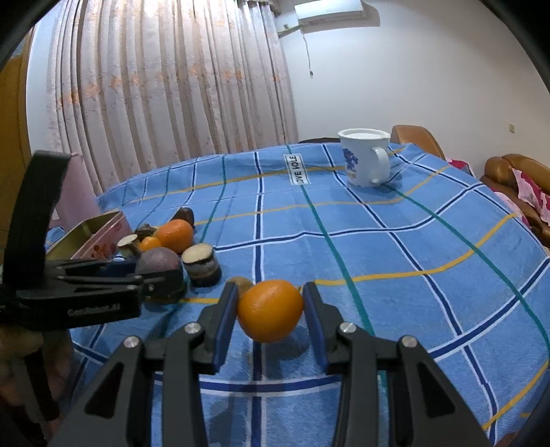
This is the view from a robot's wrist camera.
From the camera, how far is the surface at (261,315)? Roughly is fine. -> 0.1 meters.
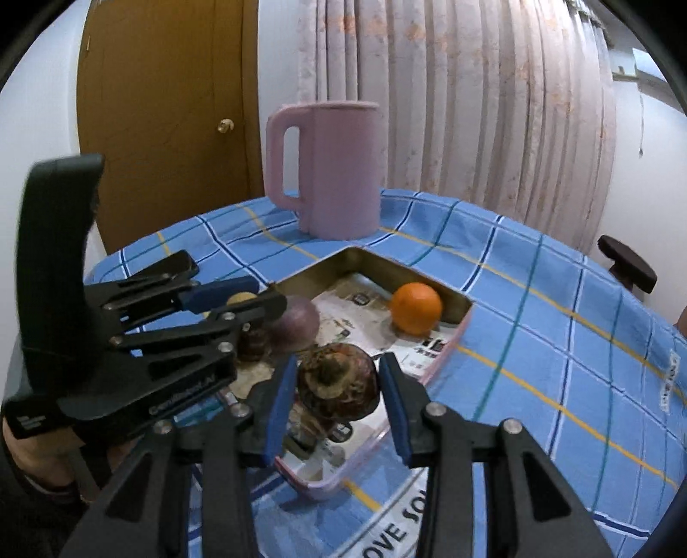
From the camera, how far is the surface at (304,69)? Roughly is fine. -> 0.6 meters.
